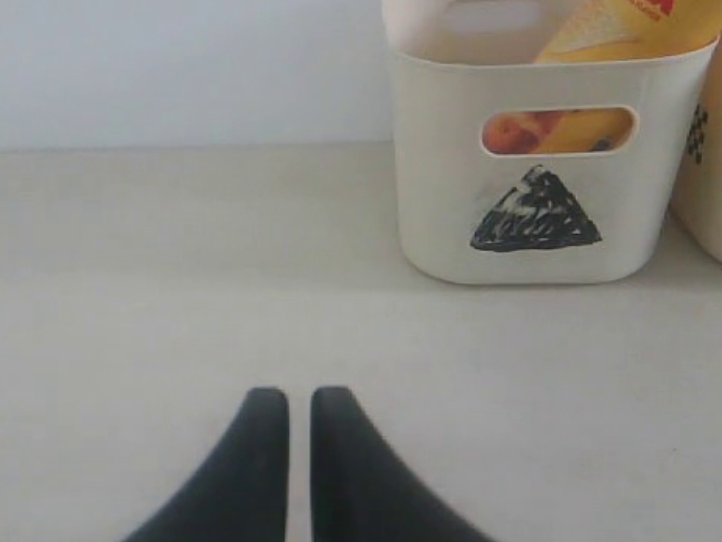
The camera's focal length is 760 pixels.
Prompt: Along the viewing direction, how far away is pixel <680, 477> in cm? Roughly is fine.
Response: approx. 36 centimetres

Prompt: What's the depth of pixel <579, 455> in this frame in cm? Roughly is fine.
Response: approx. 37 centimetres

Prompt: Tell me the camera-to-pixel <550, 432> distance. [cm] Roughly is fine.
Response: approx. 39 centimetres

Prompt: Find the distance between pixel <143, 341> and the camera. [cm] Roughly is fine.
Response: approx. 45 centimetres

